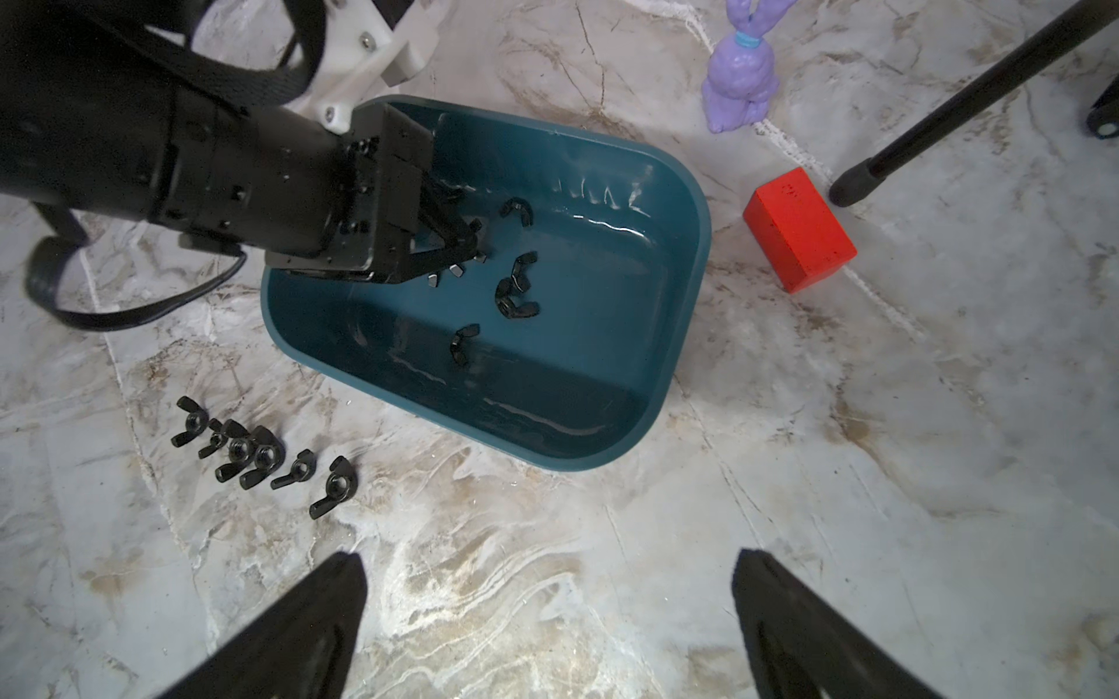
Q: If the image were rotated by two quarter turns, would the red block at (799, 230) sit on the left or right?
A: Left
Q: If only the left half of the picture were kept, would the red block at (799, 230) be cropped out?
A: Yes
